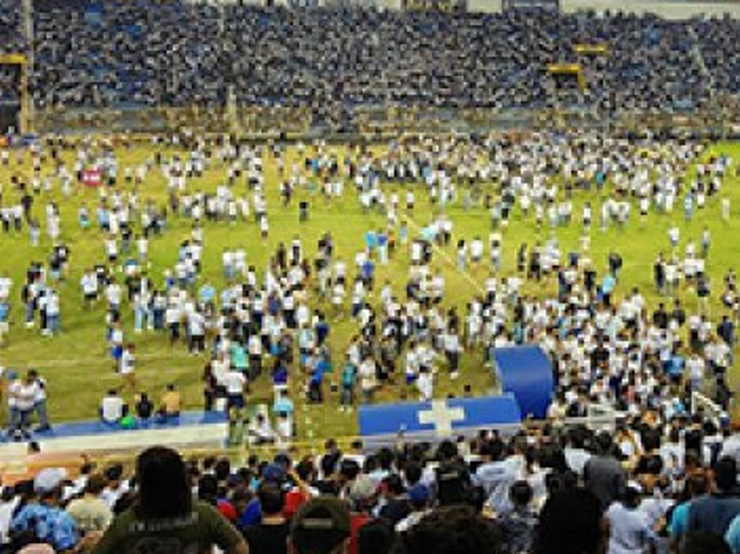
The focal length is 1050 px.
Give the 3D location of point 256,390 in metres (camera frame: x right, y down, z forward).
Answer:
(-2.20, 2.22, 20.47)

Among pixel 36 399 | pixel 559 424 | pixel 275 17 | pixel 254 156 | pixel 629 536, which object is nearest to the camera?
pixel 629 536

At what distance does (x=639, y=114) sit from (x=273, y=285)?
156 feet

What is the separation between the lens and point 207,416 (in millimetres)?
18566

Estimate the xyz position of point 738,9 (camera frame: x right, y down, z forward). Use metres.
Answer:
(27.66, -20.03, 78.77)

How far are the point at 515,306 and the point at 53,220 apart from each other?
55.4 feet

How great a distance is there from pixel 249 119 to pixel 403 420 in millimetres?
45676

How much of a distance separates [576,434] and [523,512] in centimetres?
474

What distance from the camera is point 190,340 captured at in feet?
73.6

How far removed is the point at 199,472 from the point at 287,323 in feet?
36.0

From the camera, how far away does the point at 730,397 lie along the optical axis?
20.3m

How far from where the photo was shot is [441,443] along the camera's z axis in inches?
547

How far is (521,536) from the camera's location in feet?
25.6

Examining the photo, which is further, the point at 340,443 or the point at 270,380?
the point at 270,380

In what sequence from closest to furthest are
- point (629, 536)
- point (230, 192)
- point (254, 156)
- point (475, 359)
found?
point (629, 536) < point (475, 359) < point (230, 192) < point (254, 156)

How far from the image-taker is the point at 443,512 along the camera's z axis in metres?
2.83

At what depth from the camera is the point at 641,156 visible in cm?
4463

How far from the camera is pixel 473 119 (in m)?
62.2

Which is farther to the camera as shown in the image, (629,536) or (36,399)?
(36,399)

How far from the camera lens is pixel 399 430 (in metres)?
15.6

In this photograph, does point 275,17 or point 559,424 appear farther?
point 275,17

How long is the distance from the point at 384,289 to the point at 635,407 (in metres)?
9.37

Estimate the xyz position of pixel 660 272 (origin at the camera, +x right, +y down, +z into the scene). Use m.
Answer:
(7.38, -0.10, 26.58)
